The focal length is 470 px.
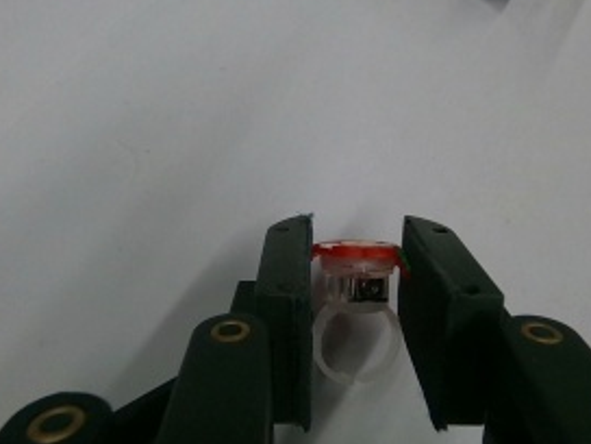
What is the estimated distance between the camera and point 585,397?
5.4cm

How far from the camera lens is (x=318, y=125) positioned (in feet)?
0.474

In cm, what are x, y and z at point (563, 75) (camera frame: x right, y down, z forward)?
(9.3, -5.1, 16.0)

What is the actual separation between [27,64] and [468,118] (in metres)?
0.136

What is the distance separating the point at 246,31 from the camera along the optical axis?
155mm

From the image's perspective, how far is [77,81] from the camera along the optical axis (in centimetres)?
14.3

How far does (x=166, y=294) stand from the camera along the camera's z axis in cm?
12.3

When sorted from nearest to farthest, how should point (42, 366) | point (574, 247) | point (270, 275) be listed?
point (270, 275) → point (42, 366) → point (574, 247)

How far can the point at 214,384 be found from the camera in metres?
0.058

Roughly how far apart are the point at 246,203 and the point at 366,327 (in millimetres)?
50

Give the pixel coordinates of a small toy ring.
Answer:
[355,301]

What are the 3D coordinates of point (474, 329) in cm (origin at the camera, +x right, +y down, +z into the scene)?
(2.8, 1.7, 7.2)

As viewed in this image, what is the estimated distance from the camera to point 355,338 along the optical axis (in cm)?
10.5

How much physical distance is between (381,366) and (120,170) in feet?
0.288

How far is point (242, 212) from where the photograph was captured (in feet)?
0.434

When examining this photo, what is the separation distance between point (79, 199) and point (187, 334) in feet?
0.156

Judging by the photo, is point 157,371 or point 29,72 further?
point 29,72

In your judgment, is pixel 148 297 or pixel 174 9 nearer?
pixel 148 297
